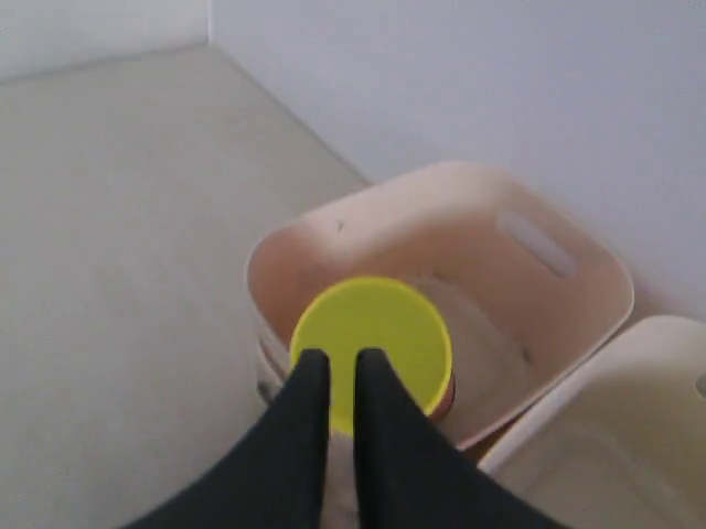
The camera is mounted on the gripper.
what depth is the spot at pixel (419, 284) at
52.0 cm
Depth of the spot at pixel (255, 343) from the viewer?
45.8 cm
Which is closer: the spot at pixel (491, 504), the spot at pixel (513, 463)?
the spot at pixel (491, 504)
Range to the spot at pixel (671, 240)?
38.3 cm
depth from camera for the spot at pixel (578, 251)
41.7 cm
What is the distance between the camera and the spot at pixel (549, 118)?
41.7 cm
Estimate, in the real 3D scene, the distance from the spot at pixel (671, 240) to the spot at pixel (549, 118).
12.3 cm
